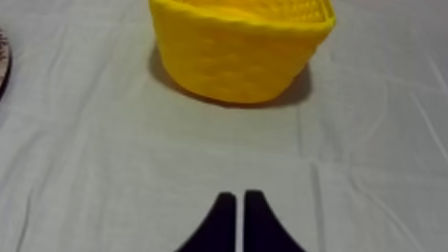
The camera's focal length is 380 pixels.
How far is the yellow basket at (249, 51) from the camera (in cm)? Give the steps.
True size ≈ 16.5 cm
Opposite edges: (155, 28), (332, 28)
Size in the image = 332 - 155 = 177 px
Depth = focal length · true size / size in the image = 380 · 16.5 / 177 = 35.4 cm
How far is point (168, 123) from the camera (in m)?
0.356
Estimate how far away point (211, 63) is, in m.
0.342
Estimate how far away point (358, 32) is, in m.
0.577
